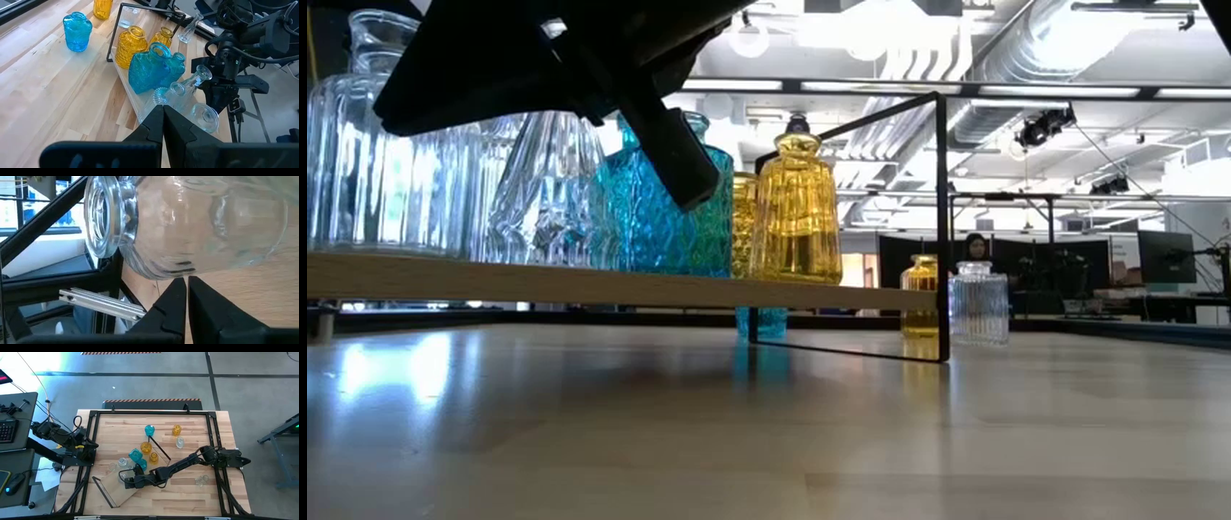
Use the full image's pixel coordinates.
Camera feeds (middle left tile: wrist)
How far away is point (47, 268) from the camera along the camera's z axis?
3.07 meters

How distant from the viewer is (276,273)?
129 mm

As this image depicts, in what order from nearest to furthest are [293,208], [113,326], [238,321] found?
[238,321] → [293,208] → [113,326]

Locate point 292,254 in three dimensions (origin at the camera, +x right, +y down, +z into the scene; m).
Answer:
(0.079, -0.003, 0.119)

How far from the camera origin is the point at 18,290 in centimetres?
34.9

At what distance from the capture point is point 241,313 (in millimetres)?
68

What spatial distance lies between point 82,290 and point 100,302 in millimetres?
40

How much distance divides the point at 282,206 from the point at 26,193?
10.020 feet

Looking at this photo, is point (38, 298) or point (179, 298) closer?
point (179, 298)

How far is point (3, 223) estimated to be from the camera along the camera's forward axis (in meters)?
2.81

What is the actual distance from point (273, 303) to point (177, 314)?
3.63 inches

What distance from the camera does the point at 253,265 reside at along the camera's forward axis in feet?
0.46

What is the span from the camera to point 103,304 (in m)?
0.38

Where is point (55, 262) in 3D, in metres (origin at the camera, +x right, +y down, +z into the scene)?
(-1.313, 0.029, 3.259)

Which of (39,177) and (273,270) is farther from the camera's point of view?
(39,177)

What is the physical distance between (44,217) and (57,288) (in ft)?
0.40

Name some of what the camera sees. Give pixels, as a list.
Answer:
- clear vase (201, 220)

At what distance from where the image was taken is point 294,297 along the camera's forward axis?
0.12 m
